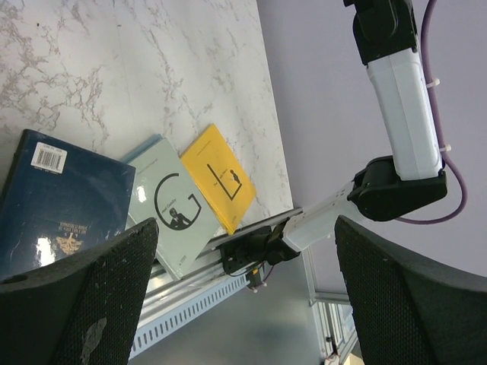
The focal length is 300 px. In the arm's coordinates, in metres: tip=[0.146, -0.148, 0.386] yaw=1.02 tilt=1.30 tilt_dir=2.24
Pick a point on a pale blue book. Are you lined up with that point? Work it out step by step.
Pale blue book: at (166, 195)
Going straight down, the gripper lands at: (34, 243)
Gap right in the image ≈ 0.196 m
Gap up in the image ≈ 0.095 m
Image right, in the arm's axes = (cos(yaw), sin(yaw)) = (cos(1.02), sin(1.02)) = (0.523, 0.852)
Image up, in the arm's axes = (-sin(yaw), cos(yaw)) = (-0.852, 0.523)
Move = gap right · image right + gap up · image up = 0.196 · (0.523, 0.852) + 0.095 · (-0.852, 0.523) = (0.022, 0.217) m
Target = tip + move = (0.146, -0.148) + (0.022, 0.217) = (0.168, 0.069) m
Length of the move = √(0.022² + 0.217²) = 0.218 m
Lined up (within 0.02 m)? 0.218 ≥ 0.02, so no
